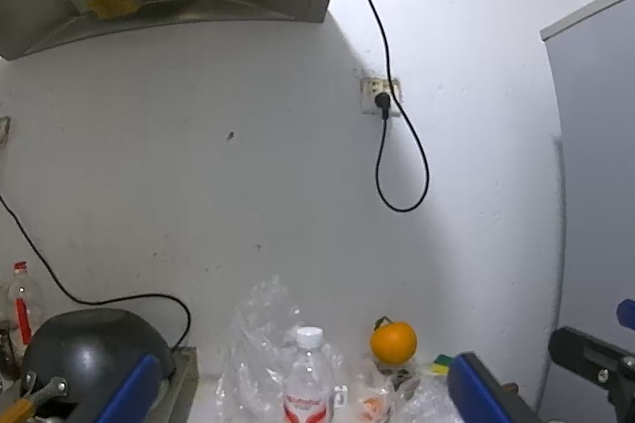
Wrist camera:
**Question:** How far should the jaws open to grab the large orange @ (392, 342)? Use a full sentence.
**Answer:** The large orange @ (392, 342) is roughly 0.098m across.

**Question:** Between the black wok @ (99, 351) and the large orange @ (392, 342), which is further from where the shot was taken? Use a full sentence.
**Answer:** Between the large orange @ (392, 342) and the black wok @ (99, 351), the one lying at greater depth is the large orange.

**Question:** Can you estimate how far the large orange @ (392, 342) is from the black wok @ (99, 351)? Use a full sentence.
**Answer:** Between the black wok @ (99, 351) and the large orange @ (392, 342), the distance is 0.535m.

